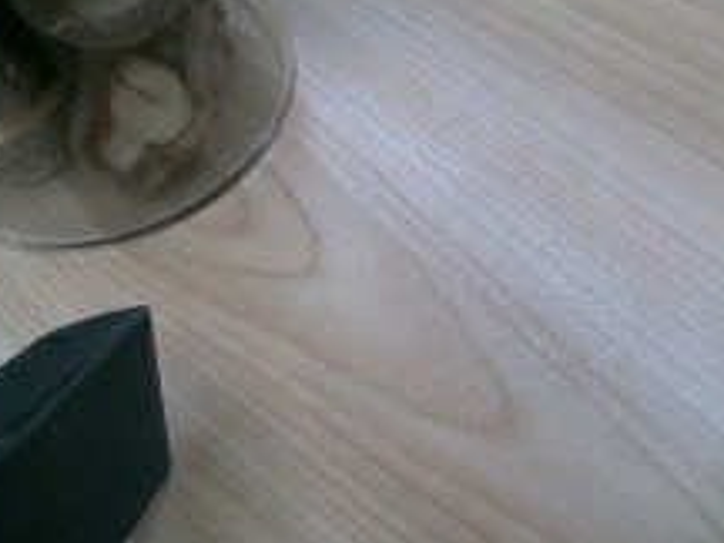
<question>Say how far point (279, 387) is from point (645, 350). In cm, please. Format: JSON</question>
<answer>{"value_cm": 5.7}</answer>
<question>What depth does the camera see point (216, 470) at? In cm, please. Format: JSON</question>
<answer>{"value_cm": 10.5}</answer>
<question>Need depth of point (645, 350) from the camera. In cm, please. Format: JSON</question>
<answer>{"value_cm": 11.0}</answer>
<question>Say how far point (692, 246) is from point (216, 470). In cm, please. Format: JSON</question>
<answer>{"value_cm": 8.5}</answer>
<question>Depth estimate for point (279, 387), please. In cm, please. Format: JSON</question>
<answer>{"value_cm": 11.4}</answer>
<question>does the camera sit more than 20 cm from point (688, 192)
Format: JSON</question>
<answer>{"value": false}</answer>
<question>What's the distance from my viewpoint to point (212, 172)? In cm, please. Format: JSON</question>
<answer>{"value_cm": 12.9}</answer>
